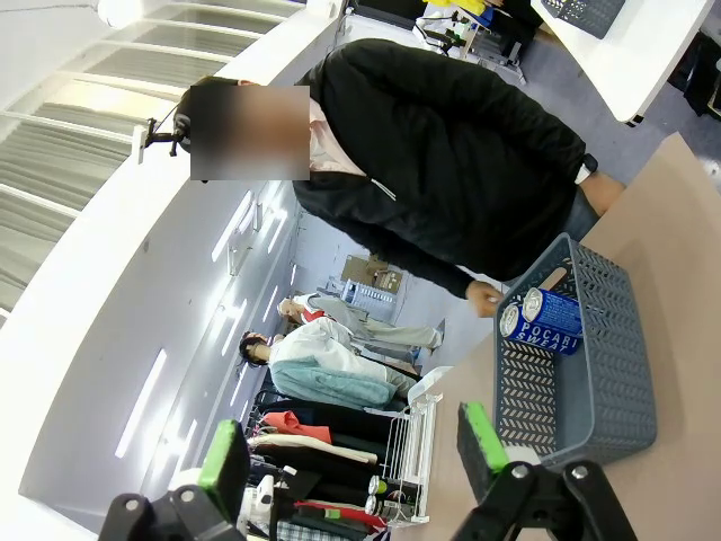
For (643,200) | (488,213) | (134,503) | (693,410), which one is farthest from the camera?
(488,213)

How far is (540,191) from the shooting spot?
0.728 m

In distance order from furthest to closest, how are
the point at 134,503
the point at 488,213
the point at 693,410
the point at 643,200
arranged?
the point at 488,213
the point at 643,200
the point at 693,410
the point at 134,503

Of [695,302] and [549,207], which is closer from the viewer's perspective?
[695,302]

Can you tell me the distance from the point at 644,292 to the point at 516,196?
1.045ft

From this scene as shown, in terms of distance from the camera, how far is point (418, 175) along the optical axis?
2.349 ft

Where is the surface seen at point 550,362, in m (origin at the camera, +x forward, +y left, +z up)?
(0.645, -0.337, -0.136)

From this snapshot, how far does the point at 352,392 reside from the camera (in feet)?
6.485

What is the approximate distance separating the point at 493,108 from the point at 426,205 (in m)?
0.221

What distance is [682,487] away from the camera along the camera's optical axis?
0.996ft

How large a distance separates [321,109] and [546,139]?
0.417 meters

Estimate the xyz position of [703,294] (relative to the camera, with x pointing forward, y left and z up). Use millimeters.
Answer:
(368, -422, -14)

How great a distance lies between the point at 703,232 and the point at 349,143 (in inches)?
23.16

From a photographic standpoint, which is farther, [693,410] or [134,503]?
[693,410]

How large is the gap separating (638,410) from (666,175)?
352 millimetres

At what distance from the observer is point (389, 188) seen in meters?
0.742

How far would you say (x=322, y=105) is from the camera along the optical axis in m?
0.691

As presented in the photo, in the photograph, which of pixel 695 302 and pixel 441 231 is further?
pixel 441 231

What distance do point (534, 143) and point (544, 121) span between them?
48 millimetres

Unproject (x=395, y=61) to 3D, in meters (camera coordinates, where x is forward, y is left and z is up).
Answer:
(0.647, -0.073, 0.388)

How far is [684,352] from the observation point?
0.378m

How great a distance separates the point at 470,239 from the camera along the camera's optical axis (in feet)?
2.599

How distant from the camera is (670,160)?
471mm
